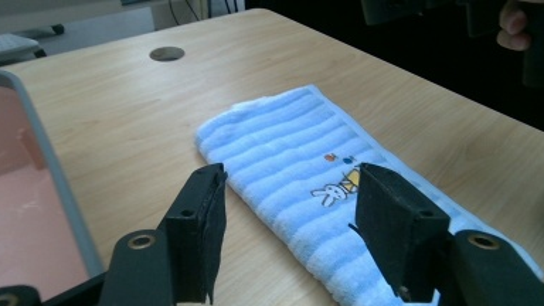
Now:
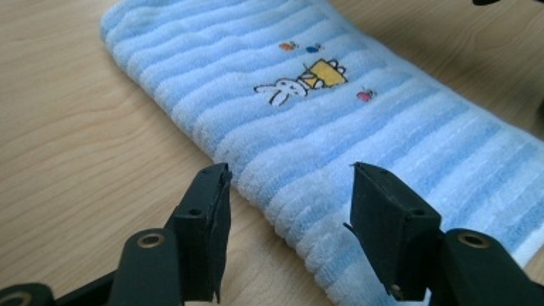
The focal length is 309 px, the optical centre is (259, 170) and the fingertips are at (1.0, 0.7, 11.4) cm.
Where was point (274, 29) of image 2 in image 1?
[319, 142]
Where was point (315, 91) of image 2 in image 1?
[352, 194]
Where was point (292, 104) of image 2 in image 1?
[337, 205]
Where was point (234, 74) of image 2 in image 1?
[297, 181]
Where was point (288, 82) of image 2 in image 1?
[333, 187]
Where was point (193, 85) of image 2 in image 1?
[270, 189]
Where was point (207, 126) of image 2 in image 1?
[285, 222]
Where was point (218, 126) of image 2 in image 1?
[293, 223]
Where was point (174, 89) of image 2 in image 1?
[258, 191]
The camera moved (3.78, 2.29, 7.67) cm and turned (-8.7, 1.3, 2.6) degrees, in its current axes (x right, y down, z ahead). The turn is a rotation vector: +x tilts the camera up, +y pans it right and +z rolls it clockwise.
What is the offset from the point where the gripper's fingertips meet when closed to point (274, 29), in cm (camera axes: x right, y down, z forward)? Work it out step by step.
Match in image 1: (319, 142)
Lens distortion: small
With the camera's turn undone = (319, 142) rotated by (8.7, -1.3, -2.6) degrees = (311, 91)
Shift in y = 91 - 29 = 62 px
Pixels from centre = 91 - 170 = -79 px
Depth = (focal length · move down - pixels from centre · move ahead) / shift = (309 · 2.29 - (-79) · 7.67) / 62 = (707.61 - (-605.93)) / 62 = 1313.54 / 62 = 21.2 cm
Right of the camera = (x - centre x) · depth / focal length = (274 - 259) · 21.2 / 309 = 1.0 cm
Down from the camera = (y - centre y) · depth / focal length = (29 - 170) · 21.2 / 309 = -9.7 cm
From the fingertips = (right, down, depth) - fingertips = (1.0, -9.7, 21.2) - (1.0, 0.7, 11.4) = (0.0, -10.4, 9.8) cm
Is that point where the fingertips would close? no
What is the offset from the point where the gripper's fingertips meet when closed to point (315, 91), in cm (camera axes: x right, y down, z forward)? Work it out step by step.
Match in image 1: (352, 194)
Lens distortion: small
With the camera's turn undone = (352, 194) rotated by (8.7, -1.3, -2.6) degrees = (344, 143)
Shift in y = 143 - 91 = 52 px
Pixels from centre = 143 - 170 = -27 px
Depth = (focal length · move down - pixels from centre · move ahead) / shift = (309 · 2.29 - (-27) · 7.67) / 52 = (707.61 - (-207.09)) / 52 = 914.7 / 52 = 17.6 cm
Right of the camera = (x - centre x) · depth / focal length = (315 - 259) · 17.6 / 309 = 3.2 cm
Down from the camera = (y - centre y) · depth / focal length = (91 - 170) · 17.6 / 309 = -4.5 cm
From the fingertips = (right, down, depth) - fingertips = (3.2, -4.5, 17.6) - (1.0, 0.7, 11.4) = (2.2, -5.2, 6.2) cm
Is that point where the fingertips would close? no
